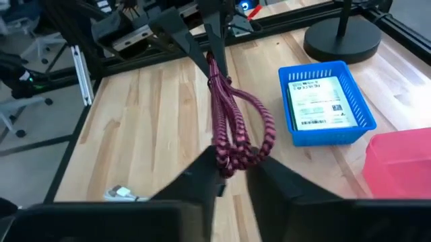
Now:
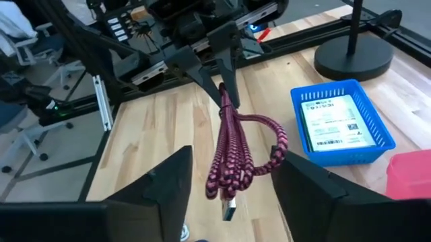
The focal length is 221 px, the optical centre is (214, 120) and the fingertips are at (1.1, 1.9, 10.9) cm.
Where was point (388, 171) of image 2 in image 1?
[367, 150]
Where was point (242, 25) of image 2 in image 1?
out of view
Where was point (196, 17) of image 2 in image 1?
out of view
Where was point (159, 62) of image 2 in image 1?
[142, 26]
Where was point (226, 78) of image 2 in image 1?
[215, 45]
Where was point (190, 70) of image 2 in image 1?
[177, 34]
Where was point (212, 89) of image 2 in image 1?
[199, 57]
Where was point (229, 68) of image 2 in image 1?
[218, 35]
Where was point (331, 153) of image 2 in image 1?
[314, 133]
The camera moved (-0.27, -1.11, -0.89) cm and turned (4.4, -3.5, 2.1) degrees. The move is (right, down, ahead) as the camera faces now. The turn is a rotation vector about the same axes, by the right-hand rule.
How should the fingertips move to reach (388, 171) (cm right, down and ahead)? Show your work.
In image 1: (367, 150)
Lens distortion: small
Without the rotation = (367, 150) rotated by (-4.4, 3.5, -2.1) degrees = (391, 163)
Parallax in y = 163 - 171 = -8 px, too small to triangulate
Depth by eye ≈ 26.4 cm
Right of the camera ≈ 21.1 cm
Down from the camera ≈ 6.2 cm
Offset = (right, down, depth) - fingertips = (21.1, 6.2, 26.4) - (1.1, 1.9, 10.9) = (20.0, 4.3, 15.5) cm
Between the fingers? no
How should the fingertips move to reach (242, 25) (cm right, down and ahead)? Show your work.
In image 1: out of view, so can't triangulate
Depth by eye ≈ 22.0 cm
Right of the camera = (x - centre x) · depth / focal length = (242 - 214) · 22.0 / 221 = 2.8 cm
Down from the camera = (y - centre y) · depth / focal length = (25 - 120) · 22.0 / 221 = -9.5 cm
Offset = (right, down, depth) - fingertips = (2.8, -9.5, 22.0) - (1.1, 1.9, 10.9) = (1.7, -11.4, 11.1) cm
Between the fingers? no
